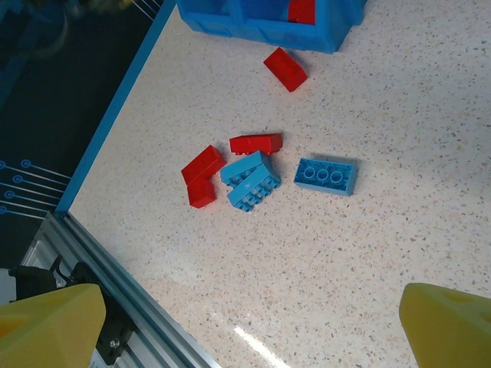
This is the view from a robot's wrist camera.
Q1. Say the flat light blue brick located at (x=326, y=175) is blown leftward. Does it drift toward the edge or the middle of the image?
A1. The middle.

Q2. A card covers exactly one half of the image, right or left. Which half must it be if the flat light blue brick located at (x=326, y=175) is showing?
A2. Left.

Q3. Suppose the wrist-camera picture is spun 180 degrees. Of the lone red brick located at (x=285, y=68) or the small red brick located at (x=255, y=142), which ends up closer to the image's bottom?
A3. The lone red brick.

